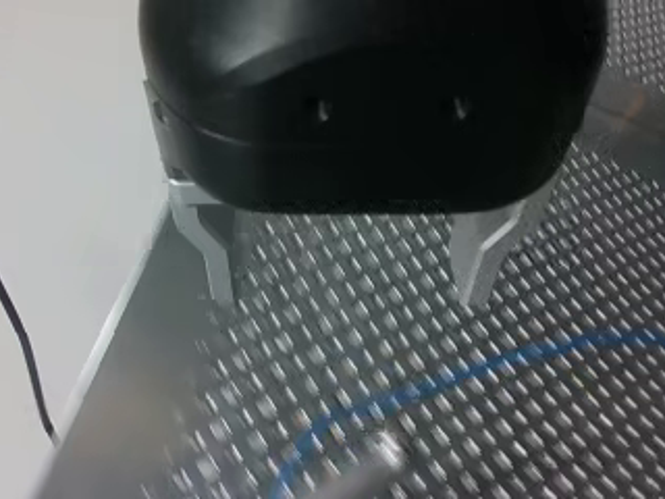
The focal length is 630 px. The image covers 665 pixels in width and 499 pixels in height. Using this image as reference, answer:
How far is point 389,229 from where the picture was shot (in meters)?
0.435

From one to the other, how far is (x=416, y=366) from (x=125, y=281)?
0.588ft

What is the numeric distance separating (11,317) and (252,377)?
129 millimetres

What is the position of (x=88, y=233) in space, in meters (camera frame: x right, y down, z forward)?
(-0.142, -0.009, 0.362)

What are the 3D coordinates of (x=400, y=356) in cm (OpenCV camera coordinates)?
(4.1, 6.5, 38.5)

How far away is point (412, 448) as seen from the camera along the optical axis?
0.356 metres

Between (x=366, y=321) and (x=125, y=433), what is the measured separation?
0.512 ft

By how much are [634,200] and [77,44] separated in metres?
0.451

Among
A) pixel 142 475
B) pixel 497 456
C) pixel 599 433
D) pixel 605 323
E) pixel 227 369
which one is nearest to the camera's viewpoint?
pixel 142 475

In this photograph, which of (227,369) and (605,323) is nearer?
(227,369)

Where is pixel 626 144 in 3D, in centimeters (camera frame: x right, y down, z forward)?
(25.9, -9.2, 57.8)

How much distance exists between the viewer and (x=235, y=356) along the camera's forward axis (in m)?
0.349

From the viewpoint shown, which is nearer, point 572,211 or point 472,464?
point 472,464

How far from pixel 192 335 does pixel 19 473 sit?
10.7 cm

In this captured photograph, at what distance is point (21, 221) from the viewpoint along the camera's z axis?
35.2 centimetres

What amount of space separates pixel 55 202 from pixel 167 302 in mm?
92

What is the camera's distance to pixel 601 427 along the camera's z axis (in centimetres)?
40.7

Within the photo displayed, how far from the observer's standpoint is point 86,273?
0.348m

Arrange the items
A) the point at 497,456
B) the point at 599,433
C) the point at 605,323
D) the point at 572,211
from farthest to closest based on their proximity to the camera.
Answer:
the point at 572,211
the point at 605,323
the point at 599,433
the point at 497,456

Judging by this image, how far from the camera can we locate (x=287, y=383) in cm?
35.1

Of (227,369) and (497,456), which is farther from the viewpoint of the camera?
(497,456)

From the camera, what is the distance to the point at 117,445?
11.95 inches

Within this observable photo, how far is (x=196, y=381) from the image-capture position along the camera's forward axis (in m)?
0.333
